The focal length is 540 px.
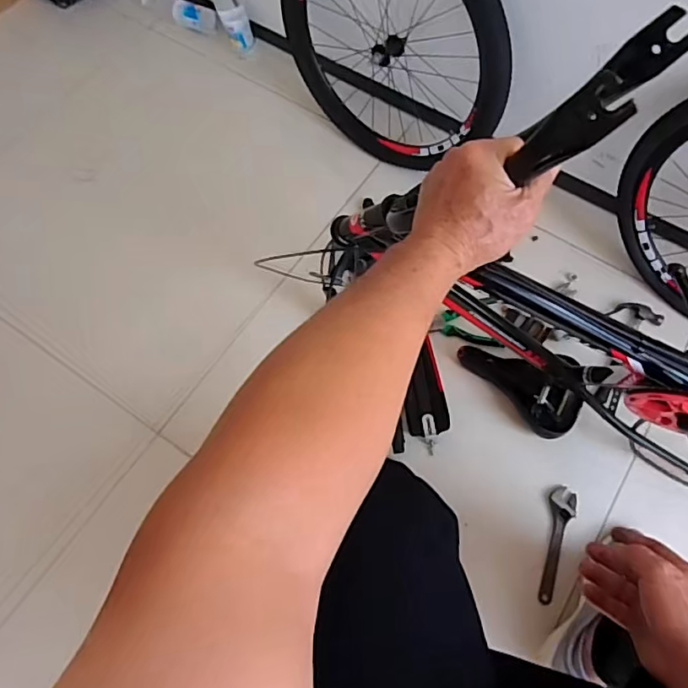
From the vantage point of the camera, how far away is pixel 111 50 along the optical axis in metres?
1.538

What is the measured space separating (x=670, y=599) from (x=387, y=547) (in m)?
0.253

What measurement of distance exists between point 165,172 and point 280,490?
145.5 cm

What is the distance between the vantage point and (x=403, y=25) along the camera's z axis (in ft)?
3.297

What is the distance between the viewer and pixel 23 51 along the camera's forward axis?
5.210ft

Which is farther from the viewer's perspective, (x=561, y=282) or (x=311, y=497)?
(x=561, y=282)

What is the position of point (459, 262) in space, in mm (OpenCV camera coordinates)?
(86, -60, 378)

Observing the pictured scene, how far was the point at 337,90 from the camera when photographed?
4.049 feet

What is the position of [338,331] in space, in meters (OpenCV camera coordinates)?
(-0.001, -0.008, 0.314)

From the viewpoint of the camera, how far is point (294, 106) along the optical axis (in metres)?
1.512

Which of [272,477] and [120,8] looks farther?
[120,8]

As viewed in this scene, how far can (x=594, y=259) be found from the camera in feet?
3.567

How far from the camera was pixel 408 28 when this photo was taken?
100.1cm

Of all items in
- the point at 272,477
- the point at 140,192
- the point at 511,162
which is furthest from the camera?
the point at 140,192

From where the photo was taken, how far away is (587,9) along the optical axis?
2.796 feet

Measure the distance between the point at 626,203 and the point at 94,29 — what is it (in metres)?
1.497

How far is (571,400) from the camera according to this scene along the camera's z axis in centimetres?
98.6

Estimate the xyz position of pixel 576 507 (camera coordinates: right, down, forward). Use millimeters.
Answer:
(424, 294, 946)

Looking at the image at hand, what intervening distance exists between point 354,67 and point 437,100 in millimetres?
225

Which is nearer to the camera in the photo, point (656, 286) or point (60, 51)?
point (656, 286)

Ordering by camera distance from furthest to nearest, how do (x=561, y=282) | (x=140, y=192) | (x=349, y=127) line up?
(x=140, y=192), (x=349, y=127), (x=561, y=282)

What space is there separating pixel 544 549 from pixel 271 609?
854 mm

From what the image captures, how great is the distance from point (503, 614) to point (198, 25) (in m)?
1.529
